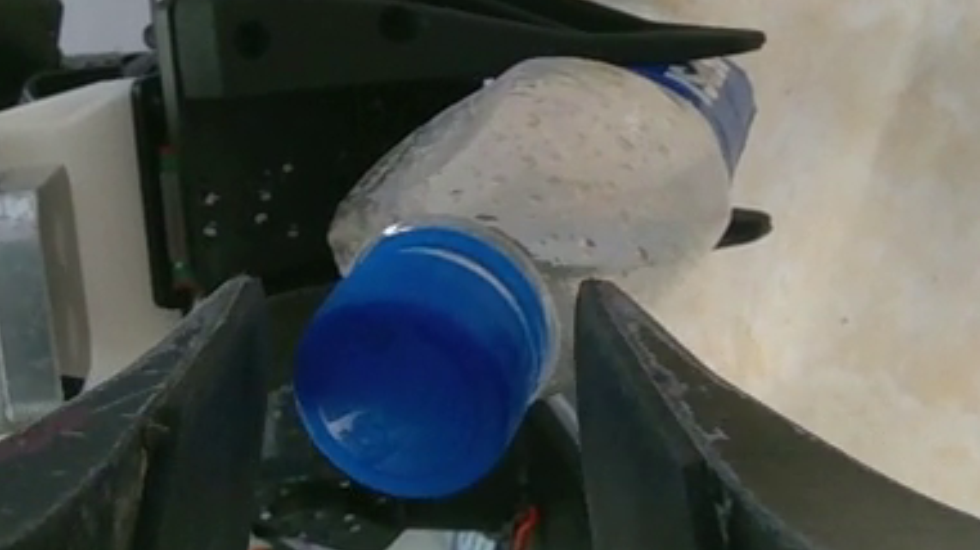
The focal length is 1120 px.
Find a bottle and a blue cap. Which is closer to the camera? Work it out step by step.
Bottle: pixel (554, 186), depth ≈ 19.8 cm
Blue cap: pixel (425, 340), depth ≈ 13.7 cm
Comparison: 13.7 < 19.8
Closer: blue cap
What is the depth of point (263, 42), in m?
0.222
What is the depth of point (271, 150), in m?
0.234
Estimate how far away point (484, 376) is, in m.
0.136
